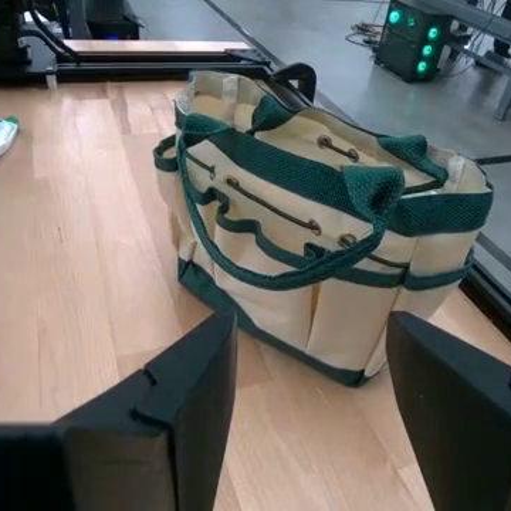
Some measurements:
the bag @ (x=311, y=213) offset from the gripper tips along pointing direction (m) = 0.132
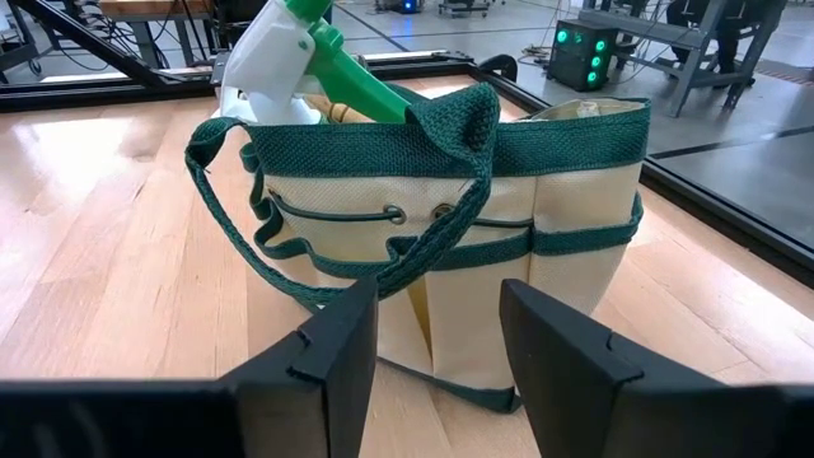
the spray bottle @ (x=275, y=57) offset from the gripper tips along pointing direction (m) = 0.078
